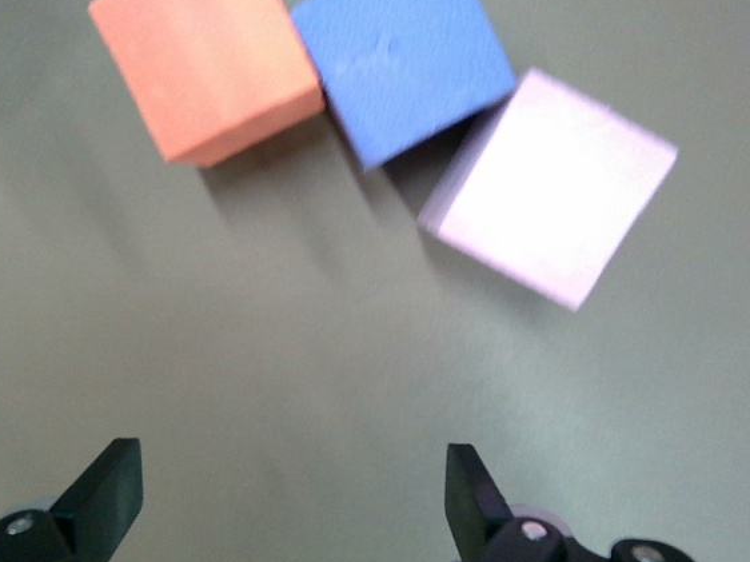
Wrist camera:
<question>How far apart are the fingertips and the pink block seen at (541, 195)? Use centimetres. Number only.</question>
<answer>12.5</answer>
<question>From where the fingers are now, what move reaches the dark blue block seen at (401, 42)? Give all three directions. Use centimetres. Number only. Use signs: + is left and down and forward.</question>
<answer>-3.5, -13.9, 2.2</answer>
